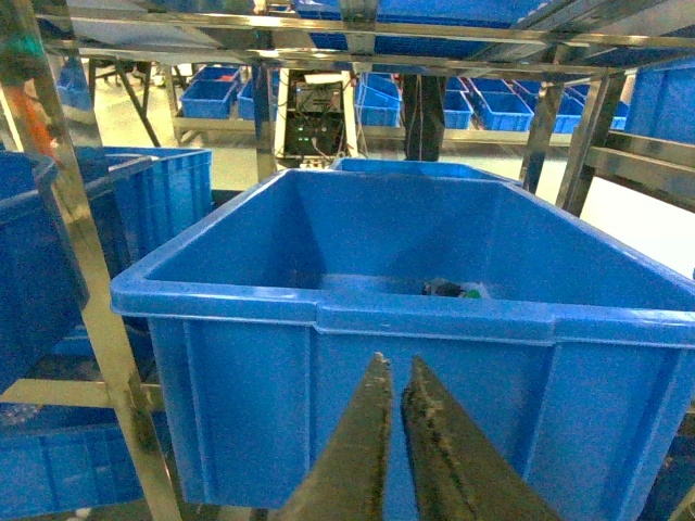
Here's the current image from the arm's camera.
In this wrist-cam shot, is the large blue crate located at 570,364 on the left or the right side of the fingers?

Right.

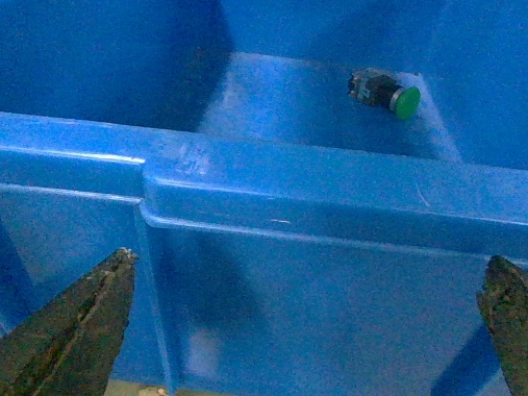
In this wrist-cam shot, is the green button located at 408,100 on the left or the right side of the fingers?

Right.

